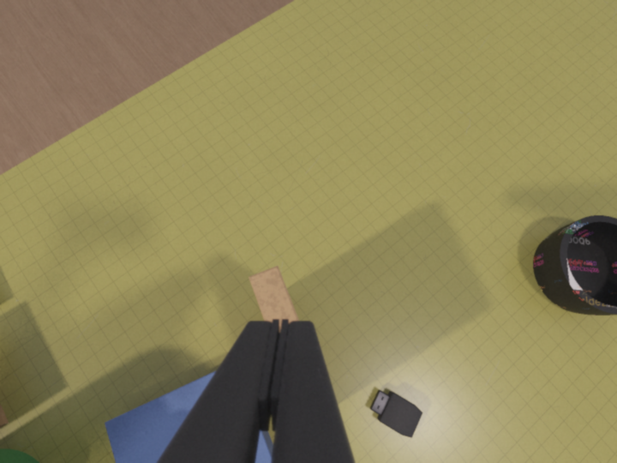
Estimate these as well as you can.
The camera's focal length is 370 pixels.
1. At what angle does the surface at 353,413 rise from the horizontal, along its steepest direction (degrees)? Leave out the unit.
0
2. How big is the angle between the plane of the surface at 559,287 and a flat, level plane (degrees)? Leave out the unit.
88
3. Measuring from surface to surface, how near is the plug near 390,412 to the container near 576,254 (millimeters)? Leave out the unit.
120
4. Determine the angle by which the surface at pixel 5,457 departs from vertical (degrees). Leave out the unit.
2
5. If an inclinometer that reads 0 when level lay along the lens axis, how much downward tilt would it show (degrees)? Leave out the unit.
74
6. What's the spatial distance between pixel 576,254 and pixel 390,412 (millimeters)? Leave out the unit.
176
